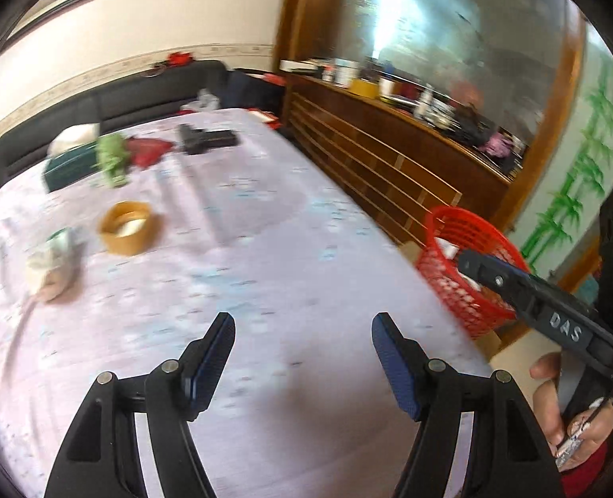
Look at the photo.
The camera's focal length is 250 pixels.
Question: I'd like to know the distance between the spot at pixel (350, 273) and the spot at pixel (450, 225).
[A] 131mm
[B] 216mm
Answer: [B] 216mm

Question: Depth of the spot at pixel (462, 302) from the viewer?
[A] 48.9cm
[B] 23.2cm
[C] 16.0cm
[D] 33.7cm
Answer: [B] 23.2cm

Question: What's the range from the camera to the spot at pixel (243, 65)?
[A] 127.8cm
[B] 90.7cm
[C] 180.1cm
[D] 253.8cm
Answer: [A] 127.8cm

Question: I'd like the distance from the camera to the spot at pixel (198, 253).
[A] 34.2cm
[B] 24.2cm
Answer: [B] 24.2cm

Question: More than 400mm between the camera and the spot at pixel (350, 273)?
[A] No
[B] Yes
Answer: [A] No

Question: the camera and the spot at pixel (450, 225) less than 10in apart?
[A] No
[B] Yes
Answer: [A] No

